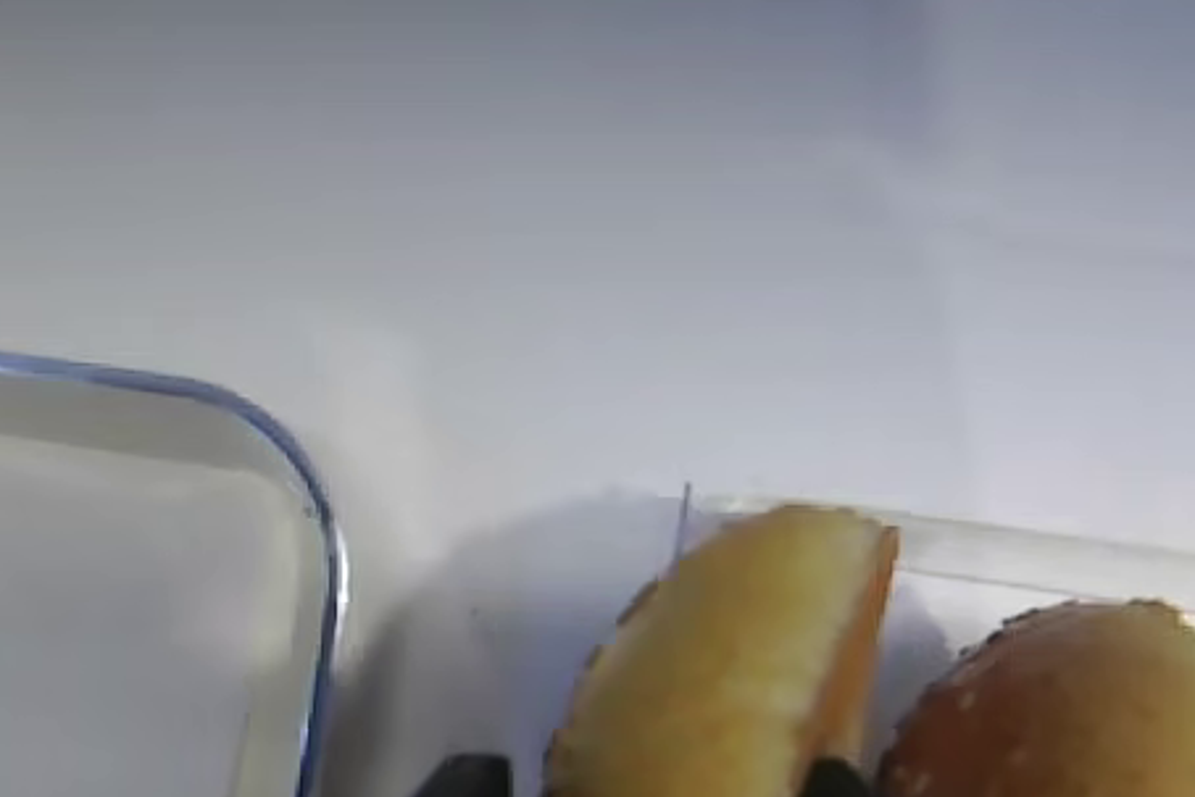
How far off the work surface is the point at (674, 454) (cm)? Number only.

0.0

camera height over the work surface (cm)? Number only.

21.0

